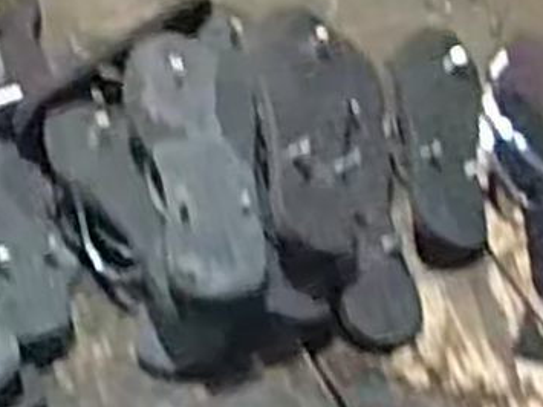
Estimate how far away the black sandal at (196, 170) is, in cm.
93.9
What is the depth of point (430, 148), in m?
1.040
